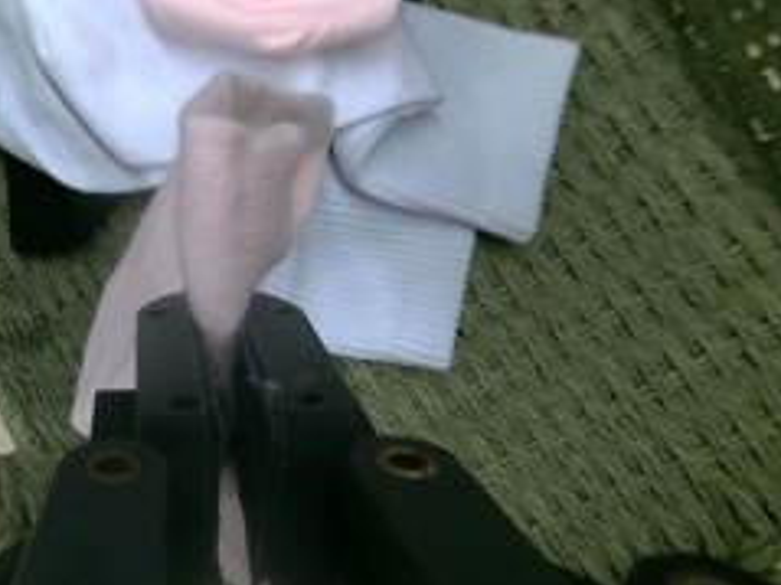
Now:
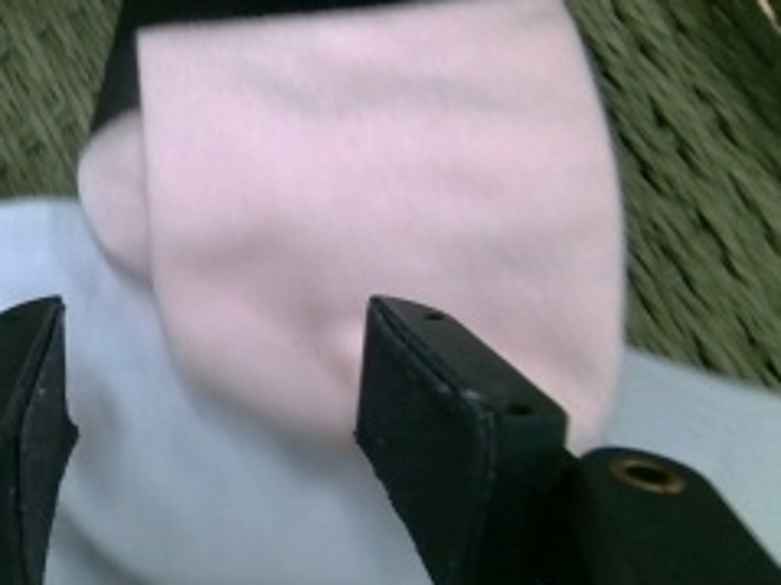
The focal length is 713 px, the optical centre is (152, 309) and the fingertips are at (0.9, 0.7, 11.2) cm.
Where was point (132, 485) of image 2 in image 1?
[125, 103]
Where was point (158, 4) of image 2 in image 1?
out of view
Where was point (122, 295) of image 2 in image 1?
out of view
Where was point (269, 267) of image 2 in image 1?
out of view
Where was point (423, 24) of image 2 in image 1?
out of view
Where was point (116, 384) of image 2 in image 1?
[113, 39]
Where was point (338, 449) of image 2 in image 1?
[254, 53]
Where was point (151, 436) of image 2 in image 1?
[137, 69]
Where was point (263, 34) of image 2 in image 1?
out of view
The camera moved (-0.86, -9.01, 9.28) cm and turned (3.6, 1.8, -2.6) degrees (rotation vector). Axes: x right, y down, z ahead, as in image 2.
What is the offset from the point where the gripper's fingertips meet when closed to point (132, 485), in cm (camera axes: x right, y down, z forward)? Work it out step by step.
In image 1: (125, 103)
Lens distortion: small
Corrected for the turn = (125, 103) rotated by (-3.6, -1.8, 2.6) degrees = (111, 149)
Disparity in y = 149 - 485 = -336 px
Pixels from centre = 149 - 309 = -160 px
Depth = (focal length * move down - pixels from centre * move ahead) / disparity = (713 * (-9.01) - (-160) * 9.28) / (-336) = (-6424.13 - (-1484.8)) / (-336) = -4939.33 / (-336) = 14.7 cm
Right of the camera = (x - centre x) * depth / focal length = (132 - 152) * 14.7 / 713 = -0.4 cm
Down from the camera = (y - centre y) * depth / focal length = (485 - 309) * 14.7 / 713 = 3.6 cm
Offset = (right, down, depth) - fingertips = (-0.4, 3.6, 14.7) - (0.9, 0.7, 11.2) = (-1.3, 2.9, 3.5) cm
Between the fingers? no
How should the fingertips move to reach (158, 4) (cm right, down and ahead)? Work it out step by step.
In image 1: out of view, so can't triangulate
Estimated depth: about 17.7 cm
Right of the camera = (x - centre x) * depth / focal length = (158 - 152) * 17.7 / 713 = 0.1 cm
Down from the camera = (y - centre y) * depth / focal length = (4 - 309) * 17.7 / 713 = -7.6 cm
Offset = (right, down, depth) - fingertips = (0.1, -7.6, 17.7) - (0.9, 0.7, 11.2) = (-0.8, -8.3, 6.5) cm
Between the fingers? no
